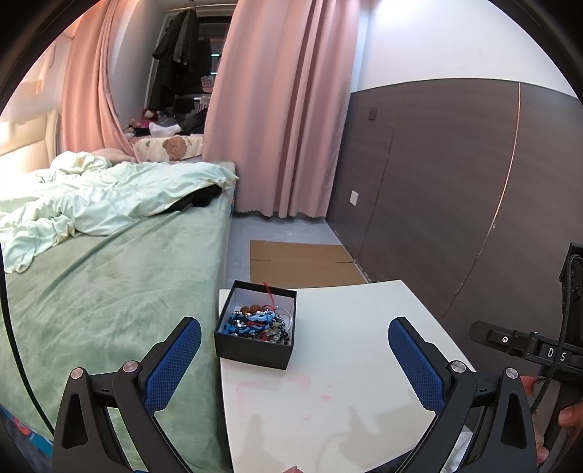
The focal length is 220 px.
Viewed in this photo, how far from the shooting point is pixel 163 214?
2.106ft

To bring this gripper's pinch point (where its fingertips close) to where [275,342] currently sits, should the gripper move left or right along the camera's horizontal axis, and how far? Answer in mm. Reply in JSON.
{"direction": "left", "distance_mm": 25}

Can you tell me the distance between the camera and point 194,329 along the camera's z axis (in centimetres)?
9.8

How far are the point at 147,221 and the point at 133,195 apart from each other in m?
0.146

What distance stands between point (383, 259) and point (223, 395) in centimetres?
107.9

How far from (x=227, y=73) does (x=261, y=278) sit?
1.437m

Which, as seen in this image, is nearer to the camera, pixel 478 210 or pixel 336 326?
pixel 336 326

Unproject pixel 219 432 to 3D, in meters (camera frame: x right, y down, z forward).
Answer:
(-0.089, 0.217, 0.196)

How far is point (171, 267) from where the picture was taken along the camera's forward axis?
43.3 cm

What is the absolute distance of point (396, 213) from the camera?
3.413 feet

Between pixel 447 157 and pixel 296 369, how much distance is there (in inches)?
35.95

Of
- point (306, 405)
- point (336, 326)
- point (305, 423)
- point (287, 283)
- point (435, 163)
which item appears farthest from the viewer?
point (287, 283)

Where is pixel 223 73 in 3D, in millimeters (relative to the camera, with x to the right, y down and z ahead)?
(-489, -1268, 1149)

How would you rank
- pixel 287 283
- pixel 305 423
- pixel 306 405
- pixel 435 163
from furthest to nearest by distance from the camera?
pixel 287 283 → pixel 435 163 → pixel 306 405 → pixel 305 423

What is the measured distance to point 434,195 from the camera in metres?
0.778

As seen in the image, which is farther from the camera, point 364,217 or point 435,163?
point 364,217

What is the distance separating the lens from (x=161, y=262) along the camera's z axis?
1.448 feet

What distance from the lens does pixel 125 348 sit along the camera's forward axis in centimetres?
24.1

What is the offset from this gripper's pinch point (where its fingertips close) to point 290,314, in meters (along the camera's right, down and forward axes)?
(-0.005, 0.069, 0.239)

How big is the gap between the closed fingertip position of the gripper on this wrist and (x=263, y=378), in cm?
19.8

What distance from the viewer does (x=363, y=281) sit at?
1.262m

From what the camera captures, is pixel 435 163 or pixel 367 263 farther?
pixel 367 263

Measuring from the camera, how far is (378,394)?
0.260 m

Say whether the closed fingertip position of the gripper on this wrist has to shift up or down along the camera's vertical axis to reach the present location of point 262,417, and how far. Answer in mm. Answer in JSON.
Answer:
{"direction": "down", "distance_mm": 166}

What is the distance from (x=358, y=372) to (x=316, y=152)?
1.604 metres

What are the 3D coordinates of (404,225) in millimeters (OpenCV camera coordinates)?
(534, -135, 981)

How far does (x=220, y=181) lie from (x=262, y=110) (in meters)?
0.906
